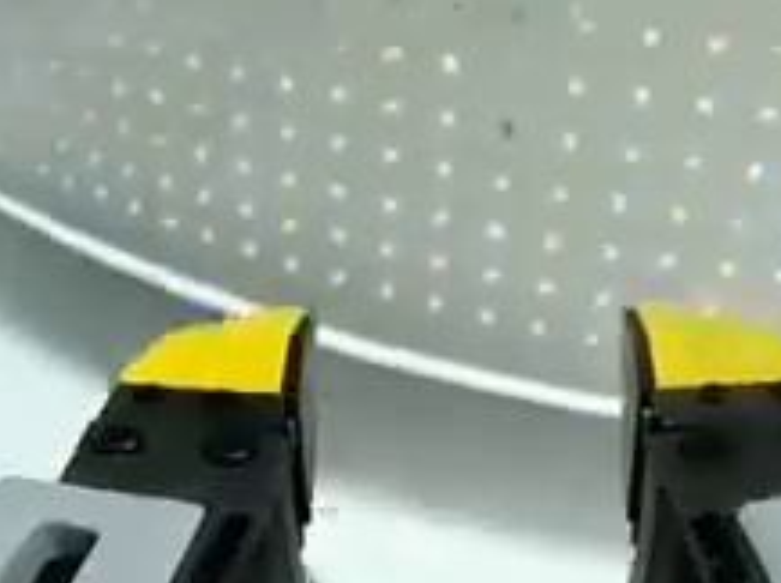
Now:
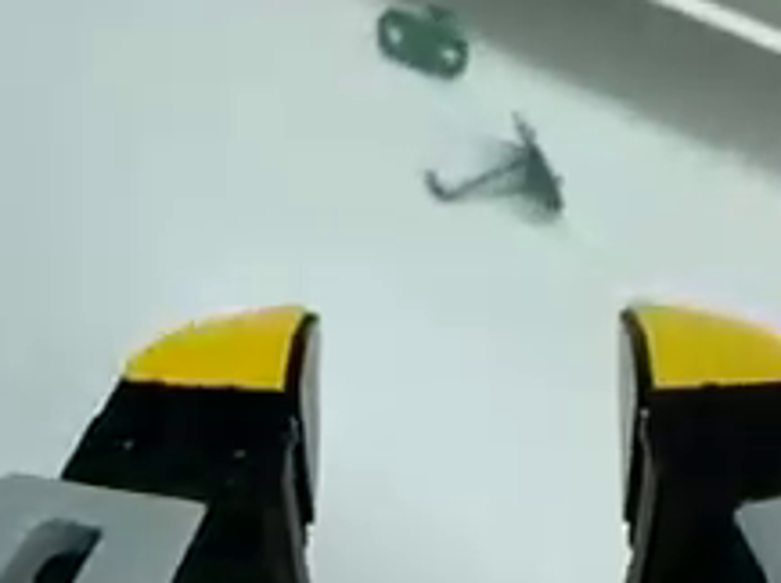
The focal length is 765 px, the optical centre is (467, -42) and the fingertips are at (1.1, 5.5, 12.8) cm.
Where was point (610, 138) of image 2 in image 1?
[401, 541]
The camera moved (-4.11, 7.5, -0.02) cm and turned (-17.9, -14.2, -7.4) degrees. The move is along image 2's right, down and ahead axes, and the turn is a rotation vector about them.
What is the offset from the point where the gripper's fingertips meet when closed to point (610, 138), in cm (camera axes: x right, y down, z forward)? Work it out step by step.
Match in image 1: (401, 541)
Lens distortion: too large to triangulate
Depth ≈ 30.7 cm
Right of the camera ≈ 5.9 cm
Down from the camera ≈ 7.5 cm
From the fingertips = (right, down, depth) − fingertips = (5.9, 7.5, 30.7) − (1.1, 5.5, 12.8) = (4.8, 2.0, 17.9) cm
Between the fingers? no
